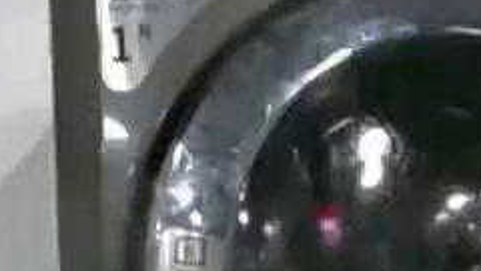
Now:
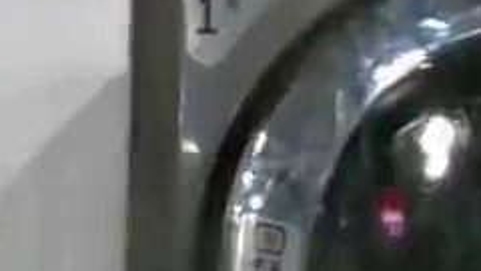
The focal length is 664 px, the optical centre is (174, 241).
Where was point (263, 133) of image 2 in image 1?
[178, 151]
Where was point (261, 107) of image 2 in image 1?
[177, 127]
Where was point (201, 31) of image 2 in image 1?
[116, 59]
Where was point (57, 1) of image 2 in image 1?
[3, 42]
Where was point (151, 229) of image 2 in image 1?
[81, 252]
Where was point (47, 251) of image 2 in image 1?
out of view
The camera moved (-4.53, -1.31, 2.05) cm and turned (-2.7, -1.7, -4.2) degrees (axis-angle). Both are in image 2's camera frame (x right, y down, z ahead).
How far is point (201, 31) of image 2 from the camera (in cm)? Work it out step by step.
In image 1: (116, 59)
Lens distortion: small
Corrected for the turn = (116, 59) rotated by (2.7, 1.7, 4.2) degrees = (150, 22)
Parallax in x = 150 - 201 = -51 px
Pixels from centre = 150 - 174 = -24 px
Depth = (focal length × move right - pixels from centre × move ahead) / parallax = (664 × (-4.53) - (-24) × 2.05) / (-51) = (-3007.92 - (-49.2)) / (-51) = -2958.72 / (-51) = 58.0 cm
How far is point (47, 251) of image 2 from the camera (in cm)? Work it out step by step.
In image 1: out of view, so can't triangulate
Estimated depth ≈ 135.0 cm
